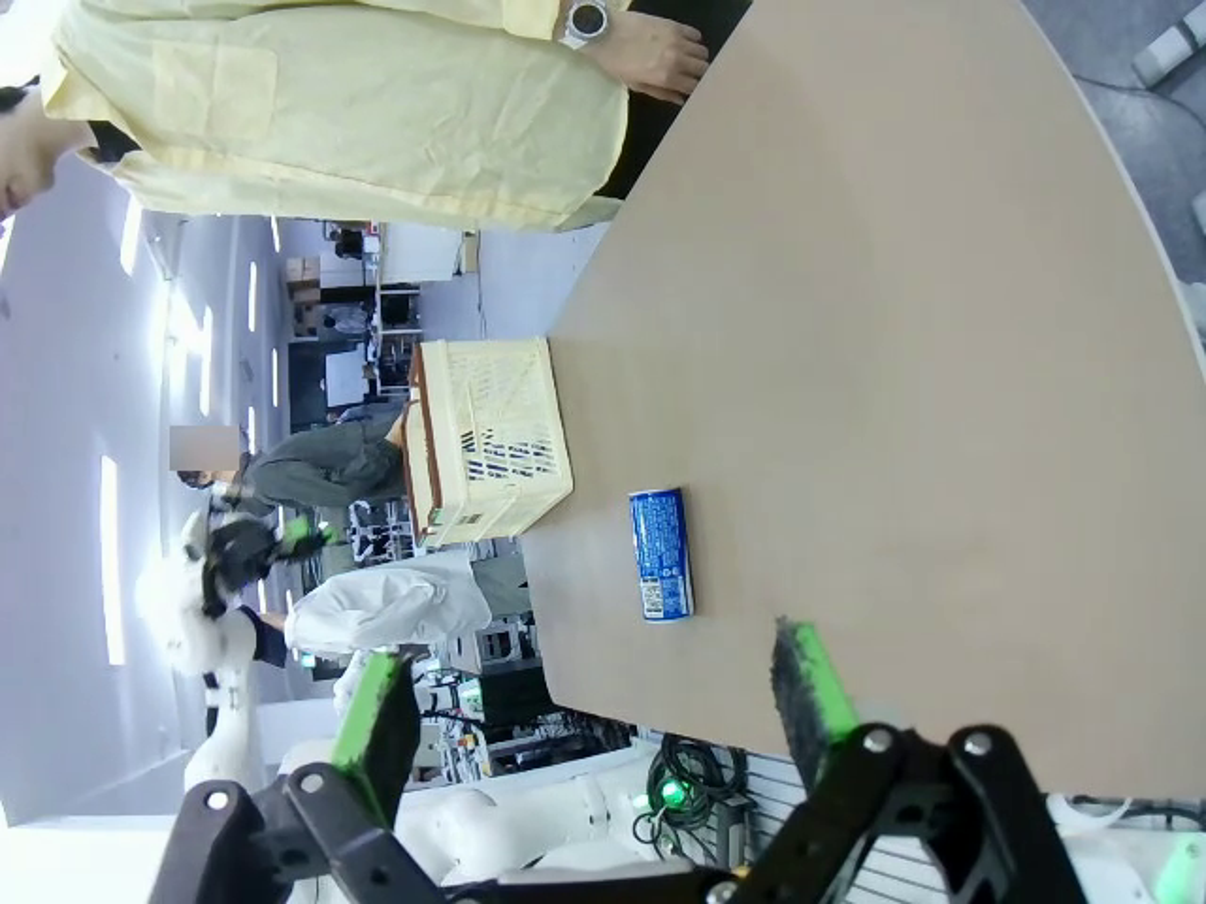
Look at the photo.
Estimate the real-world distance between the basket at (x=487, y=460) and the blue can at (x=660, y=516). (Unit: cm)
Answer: Looks like 37.1 centimeters.
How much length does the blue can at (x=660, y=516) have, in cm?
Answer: My estimate is 13.1 centimeters.
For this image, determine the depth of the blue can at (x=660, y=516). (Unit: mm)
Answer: Roughly 658 millimeters.
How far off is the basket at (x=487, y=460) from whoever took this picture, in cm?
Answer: 95.1 centimeters, roughly.
